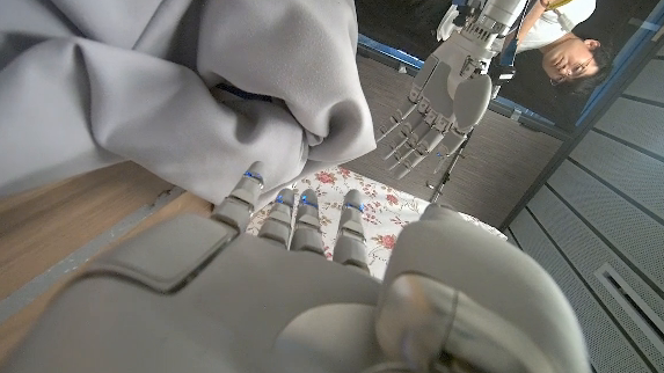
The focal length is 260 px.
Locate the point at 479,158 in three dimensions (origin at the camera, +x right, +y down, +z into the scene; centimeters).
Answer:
(105.3, -18.6, 187.9)

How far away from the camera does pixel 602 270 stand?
4.262 feet

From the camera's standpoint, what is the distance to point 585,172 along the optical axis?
1.604 metres

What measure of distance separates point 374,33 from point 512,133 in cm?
112.3

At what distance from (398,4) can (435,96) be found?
1.375 metres

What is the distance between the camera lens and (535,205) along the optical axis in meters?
1.877

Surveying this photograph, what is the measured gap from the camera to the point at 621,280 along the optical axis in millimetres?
1205

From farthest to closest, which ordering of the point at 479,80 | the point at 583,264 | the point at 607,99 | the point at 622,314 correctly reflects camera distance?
1. the point at 607,99
2. the point at 583,264
3. the point at 622,314
4. the point at 479,80

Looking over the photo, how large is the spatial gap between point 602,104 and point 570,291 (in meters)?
1.062

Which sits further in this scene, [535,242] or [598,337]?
[535,242]

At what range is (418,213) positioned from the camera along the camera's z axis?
1.005 metres

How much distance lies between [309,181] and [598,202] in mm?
1626

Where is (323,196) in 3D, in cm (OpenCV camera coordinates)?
(-3.1, 3.4, 94.0)

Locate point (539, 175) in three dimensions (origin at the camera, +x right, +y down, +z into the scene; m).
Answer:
(1.489, -0.071, 1.889)

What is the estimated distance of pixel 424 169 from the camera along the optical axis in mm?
1948

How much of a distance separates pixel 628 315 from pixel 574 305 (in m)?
0.239

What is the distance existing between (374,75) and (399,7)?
394 mm

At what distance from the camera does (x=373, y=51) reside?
5.469ft

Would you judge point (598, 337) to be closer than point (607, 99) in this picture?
Yes

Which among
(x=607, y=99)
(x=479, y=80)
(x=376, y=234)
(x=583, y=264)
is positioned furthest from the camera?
(x=607, y=99)

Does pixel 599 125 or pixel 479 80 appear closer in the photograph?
pixel 479 80

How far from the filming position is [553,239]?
64.30 inches

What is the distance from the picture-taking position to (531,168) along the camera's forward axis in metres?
1.880
